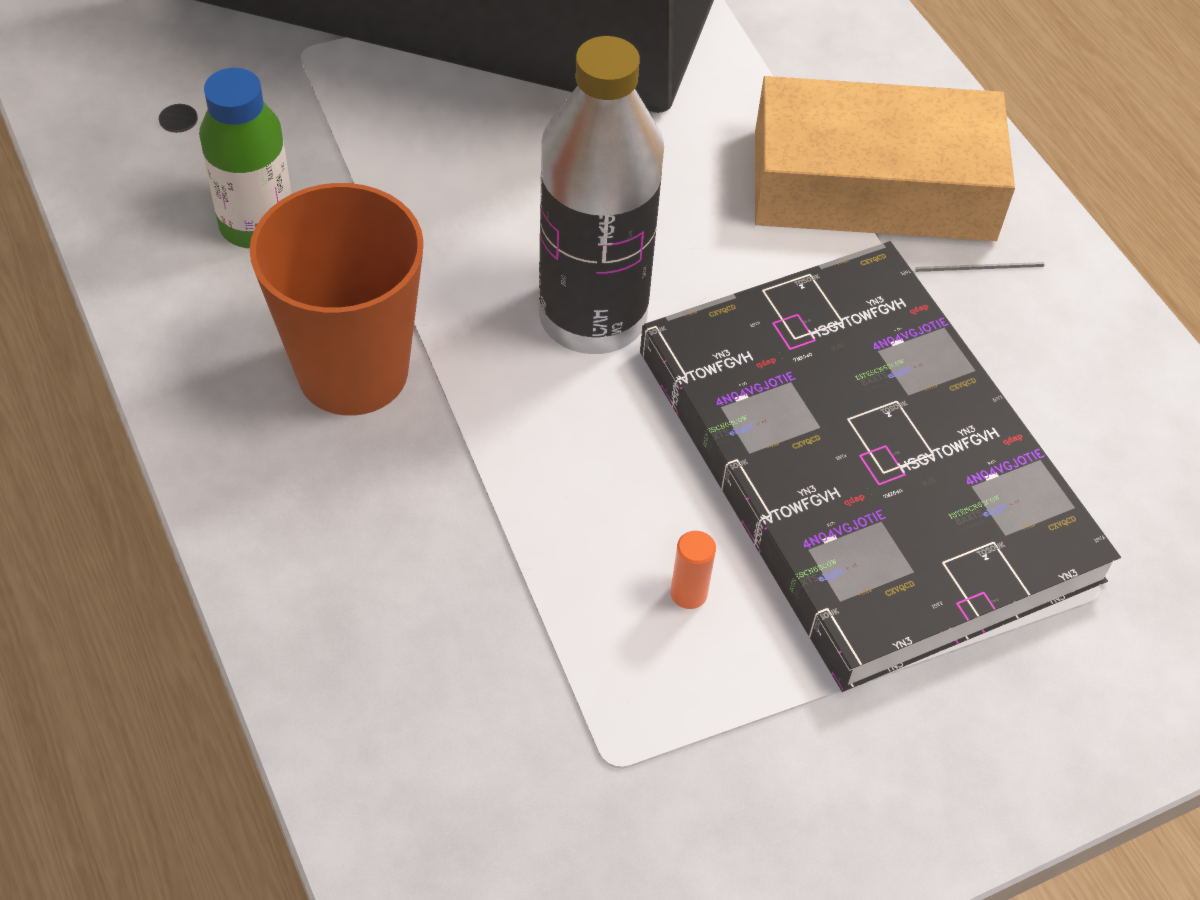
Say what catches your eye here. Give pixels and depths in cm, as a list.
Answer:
- bottle [242,153]: 92.4 cm
- cylinder [692,569]: 82.5 cm

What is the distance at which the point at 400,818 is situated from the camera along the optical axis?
0.790 m

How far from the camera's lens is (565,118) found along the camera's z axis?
83.5cm

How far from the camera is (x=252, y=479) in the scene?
2.932 feet

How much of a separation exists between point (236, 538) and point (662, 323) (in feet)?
0.833

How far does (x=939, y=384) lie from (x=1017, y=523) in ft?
0.302

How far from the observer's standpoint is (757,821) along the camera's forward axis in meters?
0.796

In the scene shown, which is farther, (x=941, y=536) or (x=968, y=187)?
(x=968, y=187)

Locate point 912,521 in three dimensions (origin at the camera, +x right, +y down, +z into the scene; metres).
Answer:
(0.158, 0.036, 0.863)

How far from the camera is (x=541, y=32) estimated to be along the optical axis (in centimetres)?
101.3

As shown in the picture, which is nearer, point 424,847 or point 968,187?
point 424,847

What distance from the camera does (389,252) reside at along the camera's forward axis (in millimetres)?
898

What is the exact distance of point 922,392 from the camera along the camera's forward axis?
91.1 centimetres

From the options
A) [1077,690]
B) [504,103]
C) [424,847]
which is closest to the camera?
[424,847]

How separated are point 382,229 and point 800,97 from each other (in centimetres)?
27.4

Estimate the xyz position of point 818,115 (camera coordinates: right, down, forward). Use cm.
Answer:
(12.7, -19.5, 99.6)

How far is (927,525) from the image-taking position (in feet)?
2.829

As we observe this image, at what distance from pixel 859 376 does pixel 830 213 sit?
0.127 metres
